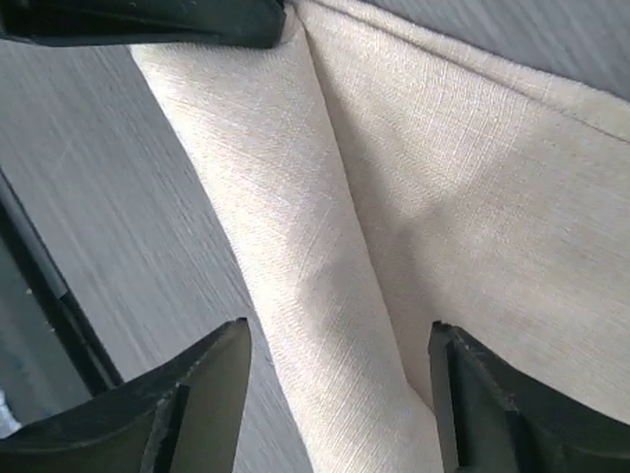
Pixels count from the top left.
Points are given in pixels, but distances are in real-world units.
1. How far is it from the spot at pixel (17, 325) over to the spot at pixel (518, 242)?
33.1 cm
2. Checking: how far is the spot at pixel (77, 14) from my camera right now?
16.5 cm
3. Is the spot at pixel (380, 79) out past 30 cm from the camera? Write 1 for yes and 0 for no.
0
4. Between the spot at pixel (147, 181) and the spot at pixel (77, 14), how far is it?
10.3 cm
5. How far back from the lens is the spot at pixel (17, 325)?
36.4 cm
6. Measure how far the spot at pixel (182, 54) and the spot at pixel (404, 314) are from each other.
11.6 cm
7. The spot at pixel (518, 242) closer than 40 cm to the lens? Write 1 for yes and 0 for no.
1
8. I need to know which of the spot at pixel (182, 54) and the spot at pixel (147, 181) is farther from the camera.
the spot at pixel (147, 181)
